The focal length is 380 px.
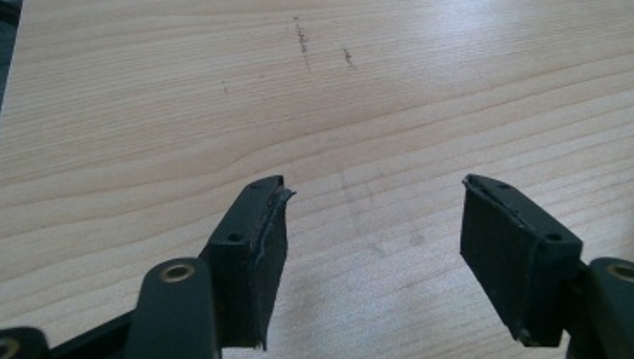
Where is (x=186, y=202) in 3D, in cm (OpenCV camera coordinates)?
(-5.3, 0.9, 15.7)

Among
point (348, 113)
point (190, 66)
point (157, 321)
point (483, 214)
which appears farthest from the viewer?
point (190, 66)

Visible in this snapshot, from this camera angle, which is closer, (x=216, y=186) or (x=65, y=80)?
(x=216, y=186)

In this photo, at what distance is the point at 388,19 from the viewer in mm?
205

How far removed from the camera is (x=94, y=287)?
141mm

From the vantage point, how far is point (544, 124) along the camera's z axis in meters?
0.166

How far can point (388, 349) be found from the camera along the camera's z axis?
0.124 meters

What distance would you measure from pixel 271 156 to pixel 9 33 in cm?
146.8

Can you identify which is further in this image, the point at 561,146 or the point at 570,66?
the point at 570,66

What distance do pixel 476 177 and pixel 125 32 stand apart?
202 mm

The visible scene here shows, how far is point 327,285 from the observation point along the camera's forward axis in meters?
0.136

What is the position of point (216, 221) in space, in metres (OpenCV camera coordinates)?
(-0.040, 0.017, 0.151)

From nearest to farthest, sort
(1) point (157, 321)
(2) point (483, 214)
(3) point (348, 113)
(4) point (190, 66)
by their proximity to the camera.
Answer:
(1) point (157, 321), (2) point (483, 214), (3) point (348, 113), (4) point (190, 66)

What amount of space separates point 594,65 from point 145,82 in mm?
226

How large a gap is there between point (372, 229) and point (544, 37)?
14.5 centimetres

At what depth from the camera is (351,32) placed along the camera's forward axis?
7.91 inches

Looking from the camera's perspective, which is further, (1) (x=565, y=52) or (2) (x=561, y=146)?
(1) (x=565, y=52)

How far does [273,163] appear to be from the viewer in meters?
0.163

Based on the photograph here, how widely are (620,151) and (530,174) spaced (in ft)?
0.143

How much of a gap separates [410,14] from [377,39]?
27mm

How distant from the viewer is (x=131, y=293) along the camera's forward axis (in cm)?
13.9

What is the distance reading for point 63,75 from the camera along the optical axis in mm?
196

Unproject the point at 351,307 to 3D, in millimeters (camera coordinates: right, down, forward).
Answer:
(12, 45, 132)
